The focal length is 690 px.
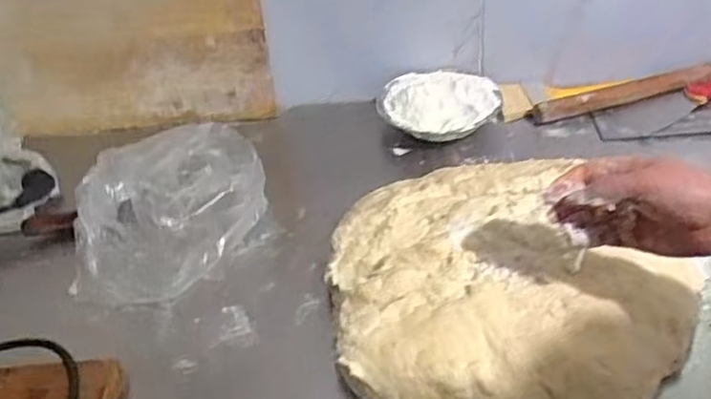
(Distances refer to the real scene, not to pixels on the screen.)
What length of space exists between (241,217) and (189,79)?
272mm

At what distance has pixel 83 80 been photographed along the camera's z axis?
2.968ft

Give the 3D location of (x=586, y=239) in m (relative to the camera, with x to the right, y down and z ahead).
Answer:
(0.169, 0.029, 0.505)

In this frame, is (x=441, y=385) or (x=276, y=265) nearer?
(x=441, y=385)

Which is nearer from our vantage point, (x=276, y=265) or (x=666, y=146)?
(x=276, y=265)

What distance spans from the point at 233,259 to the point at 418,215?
0.196 m

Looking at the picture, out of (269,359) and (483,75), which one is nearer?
(269,359)

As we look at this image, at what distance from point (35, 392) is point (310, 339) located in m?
0.236

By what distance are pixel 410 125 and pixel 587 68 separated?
0.885ft

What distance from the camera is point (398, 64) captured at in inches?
37.38

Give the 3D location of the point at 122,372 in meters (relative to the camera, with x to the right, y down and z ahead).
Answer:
(-0.203, 0.151, 0.602)

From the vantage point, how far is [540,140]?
2.811ft

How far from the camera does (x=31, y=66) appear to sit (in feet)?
2.898

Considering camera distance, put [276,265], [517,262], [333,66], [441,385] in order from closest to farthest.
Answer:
1. [441,385]
2. [517,262]
3. [276,265]
4. [333,66]

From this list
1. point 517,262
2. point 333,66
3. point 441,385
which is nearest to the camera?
point 441,385

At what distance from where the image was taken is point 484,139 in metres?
0.852

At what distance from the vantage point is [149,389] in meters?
0.590

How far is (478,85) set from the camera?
2.850ft

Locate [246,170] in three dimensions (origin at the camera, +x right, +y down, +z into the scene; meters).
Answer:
(-0.118, -0.031, 0.743)

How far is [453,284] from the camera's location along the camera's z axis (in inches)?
22.59

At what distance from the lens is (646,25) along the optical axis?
885 millimetres

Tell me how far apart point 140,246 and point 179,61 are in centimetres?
31.3

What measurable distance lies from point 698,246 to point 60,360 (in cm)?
52.0
